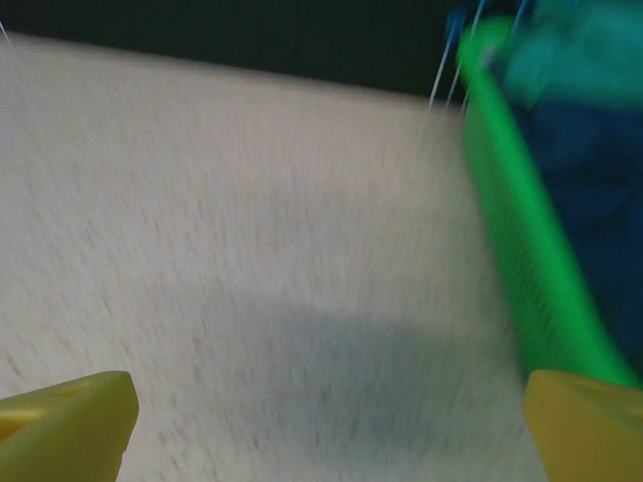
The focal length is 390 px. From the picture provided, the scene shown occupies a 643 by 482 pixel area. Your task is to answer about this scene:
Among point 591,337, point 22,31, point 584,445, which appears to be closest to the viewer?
point 584,445

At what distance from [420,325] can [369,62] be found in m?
0.296

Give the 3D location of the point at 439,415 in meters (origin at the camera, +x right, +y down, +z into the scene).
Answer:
(0.065, 0.096, 0.220)

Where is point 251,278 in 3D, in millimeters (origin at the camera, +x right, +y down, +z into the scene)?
(-49, 23, 269)

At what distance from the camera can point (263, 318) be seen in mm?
250

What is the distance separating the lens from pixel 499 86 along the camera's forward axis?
275 millimetres

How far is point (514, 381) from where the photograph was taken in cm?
23.7

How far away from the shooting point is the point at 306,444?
204 millimetres

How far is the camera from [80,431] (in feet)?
0.245

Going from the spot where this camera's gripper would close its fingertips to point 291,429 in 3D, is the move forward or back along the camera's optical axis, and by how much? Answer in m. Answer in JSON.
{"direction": "forward", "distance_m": 0.116}

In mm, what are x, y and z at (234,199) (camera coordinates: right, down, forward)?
(-71, -37, 316)

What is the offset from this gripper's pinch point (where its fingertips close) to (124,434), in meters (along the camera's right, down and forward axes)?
(-0.047, 0.009, -0.003)

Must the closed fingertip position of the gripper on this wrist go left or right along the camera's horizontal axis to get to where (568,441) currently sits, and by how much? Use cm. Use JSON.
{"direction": "right", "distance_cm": 4.8}

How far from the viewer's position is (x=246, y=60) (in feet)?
1.424

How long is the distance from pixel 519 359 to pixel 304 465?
147 mm

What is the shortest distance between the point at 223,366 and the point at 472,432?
14.5cm

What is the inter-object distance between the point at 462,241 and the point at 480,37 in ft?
0.594

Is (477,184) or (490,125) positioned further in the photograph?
(477,184)

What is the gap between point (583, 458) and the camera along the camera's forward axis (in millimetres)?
74

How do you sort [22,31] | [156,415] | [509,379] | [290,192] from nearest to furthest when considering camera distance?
[156,415]
[509,379]
[290,192]
[22,31]

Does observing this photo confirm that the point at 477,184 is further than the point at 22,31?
No

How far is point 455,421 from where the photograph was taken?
0.218m

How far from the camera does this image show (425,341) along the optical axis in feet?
0.816

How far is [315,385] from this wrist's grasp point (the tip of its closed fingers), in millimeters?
140

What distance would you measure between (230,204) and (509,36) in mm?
270

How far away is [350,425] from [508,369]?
0.106m
